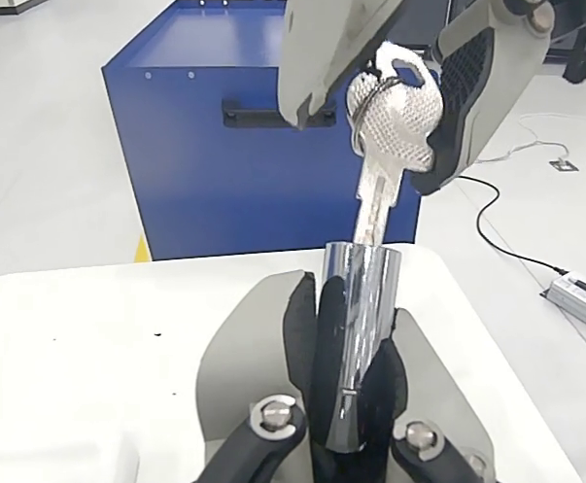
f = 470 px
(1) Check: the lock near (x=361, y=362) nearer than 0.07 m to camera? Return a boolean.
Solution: False
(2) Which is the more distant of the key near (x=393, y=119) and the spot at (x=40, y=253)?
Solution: The spot at (x=40, y=253).
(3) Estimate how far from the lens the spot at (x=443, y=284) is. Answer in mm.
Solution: 576 mm.
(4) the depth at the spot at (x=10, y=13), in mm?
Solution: 5774 mm.
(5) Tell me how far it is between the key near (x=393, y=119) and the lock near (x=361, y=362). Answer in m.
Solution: 0.056 m.
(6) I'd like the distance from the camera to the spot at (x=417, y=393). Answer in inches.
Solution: 3.6 in.
